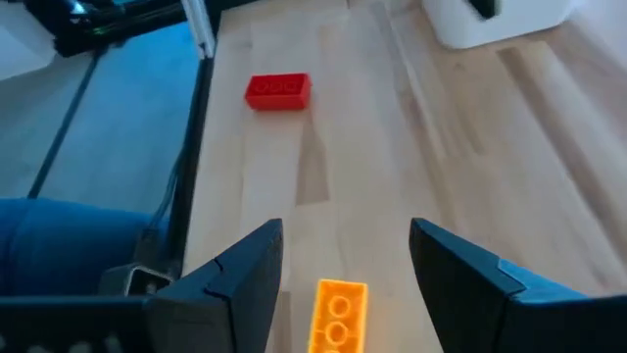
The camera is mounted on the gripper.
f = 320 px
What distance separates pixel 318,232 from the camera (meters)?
Roughly 0.253 m from the viewpoint.

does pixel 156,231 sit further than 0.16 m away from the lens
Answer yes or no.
Yes.

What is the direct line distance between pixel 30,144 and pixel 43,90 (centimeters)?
Around 47.3 cm, point to point.

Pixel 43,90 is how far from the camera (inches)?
It's 76.5 in away.

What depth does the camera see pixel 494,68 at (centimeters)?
Roughly 30.0 cm.

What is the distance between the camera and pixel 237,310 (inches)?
Its depth is about 2.5 in.

